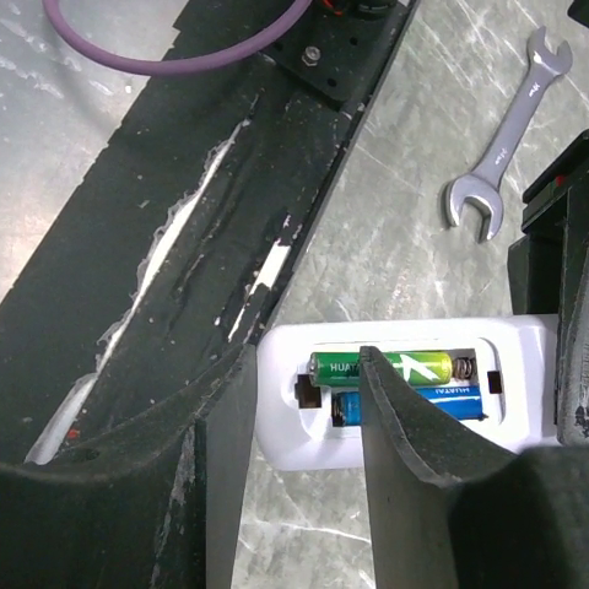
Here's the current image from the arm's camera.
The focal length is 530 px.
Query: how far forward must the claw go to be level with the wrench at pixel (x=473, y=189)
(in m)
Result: 0.219 meters
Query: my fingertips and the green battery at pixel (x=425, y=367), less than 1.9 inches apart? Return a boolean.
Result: true
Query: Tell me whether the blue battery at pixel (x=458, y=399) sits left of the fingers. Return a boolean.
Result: false
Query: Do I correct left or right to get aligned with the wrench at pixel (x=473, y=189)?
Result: right
